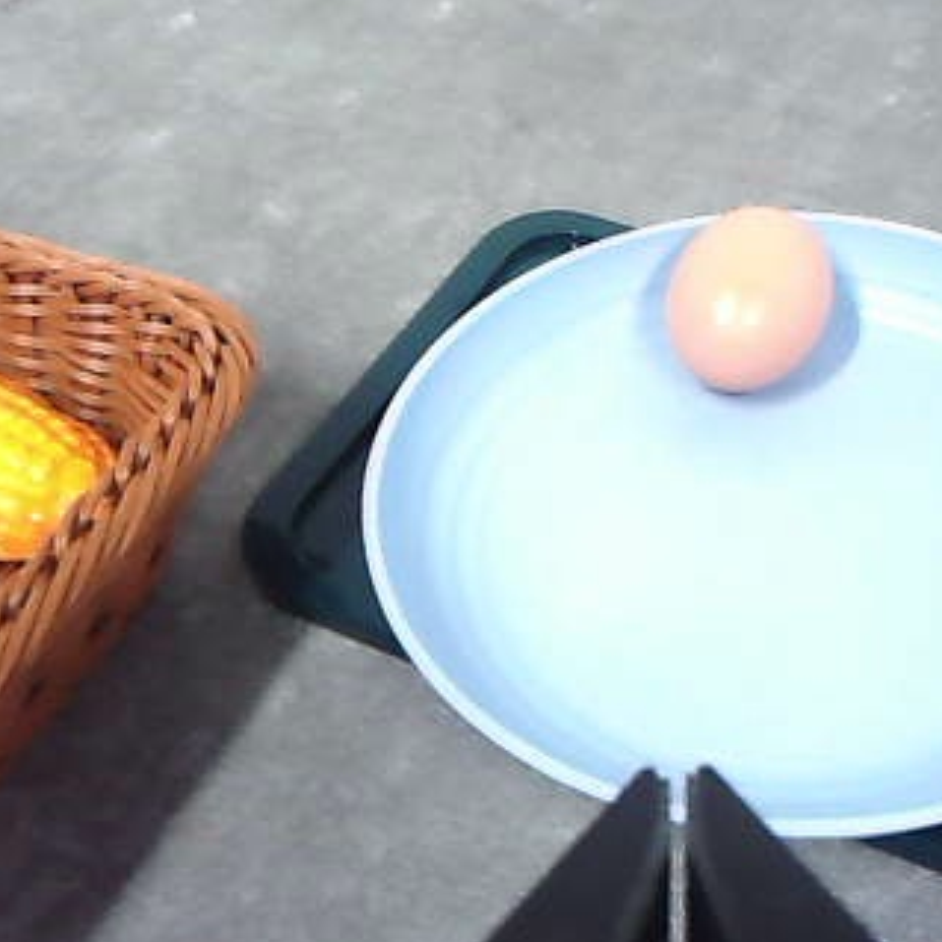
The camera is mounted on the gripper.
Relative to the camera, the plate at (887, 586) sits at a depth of 32 cm.
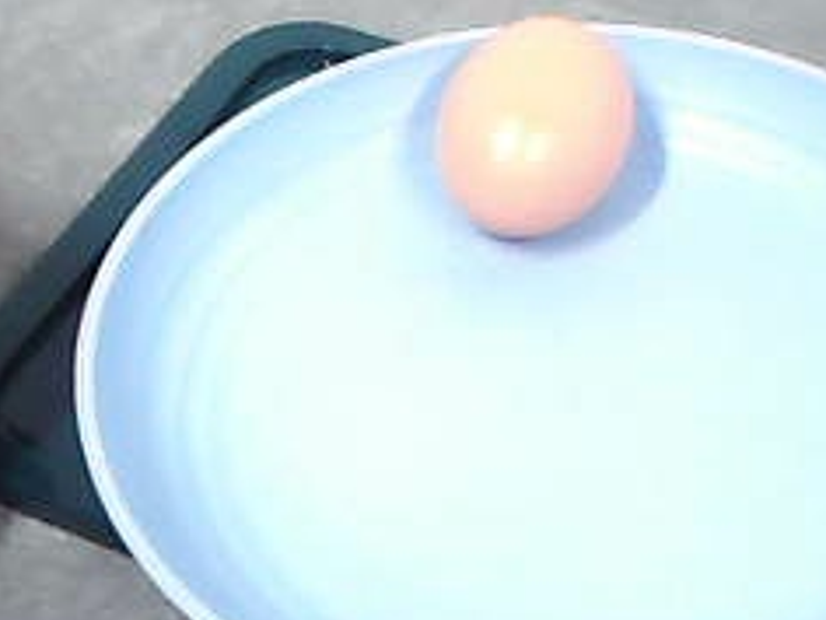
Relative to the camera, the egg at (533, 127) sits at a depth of 34 cm.
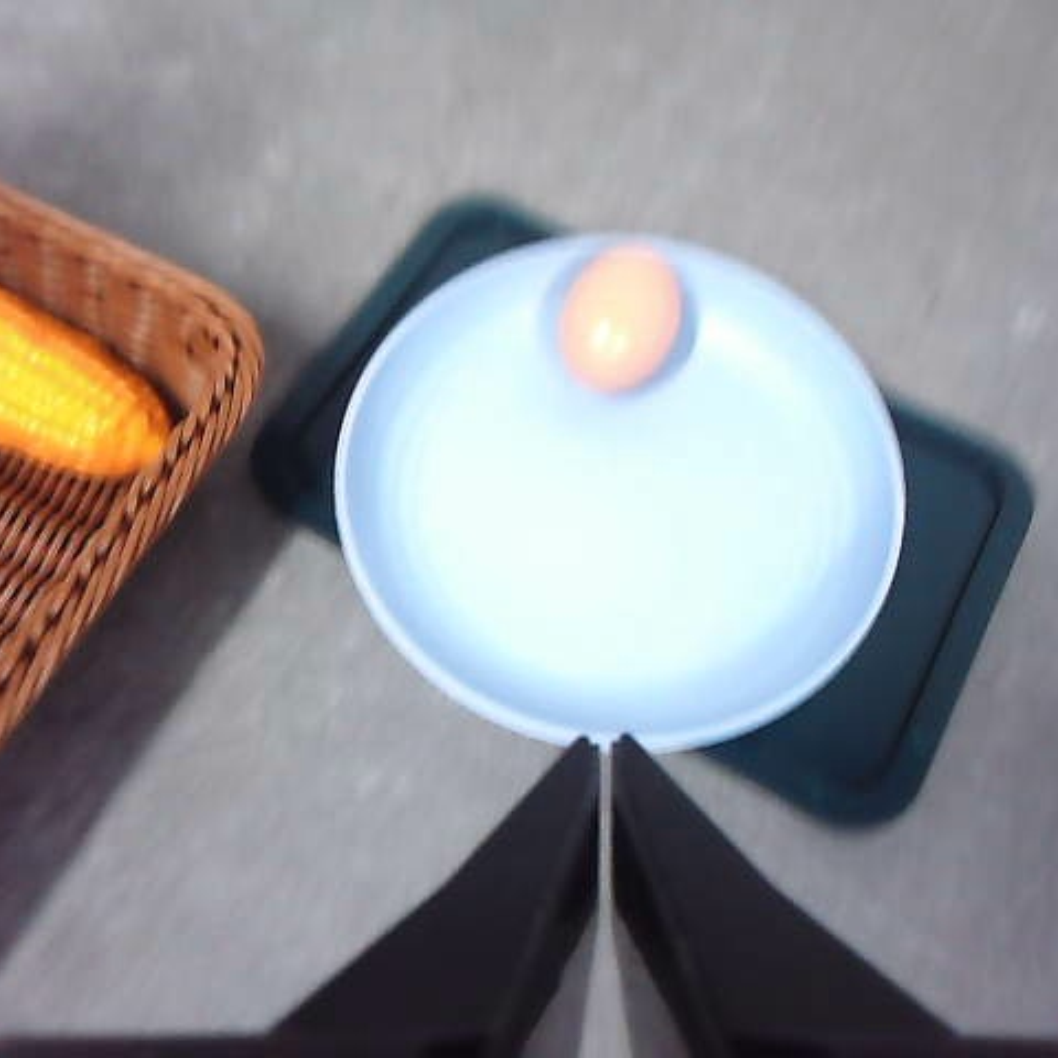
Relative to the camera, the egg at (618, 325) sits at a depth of 36 cm.
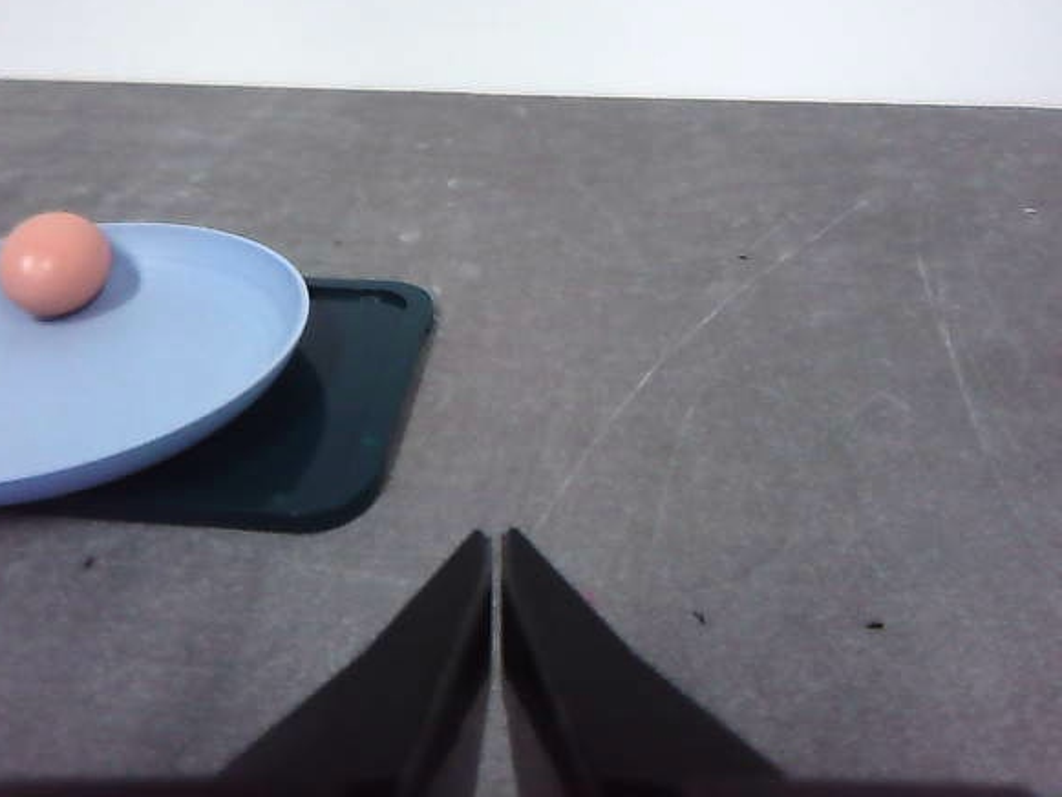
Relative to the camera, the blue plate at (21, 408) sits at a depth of 33 cm.
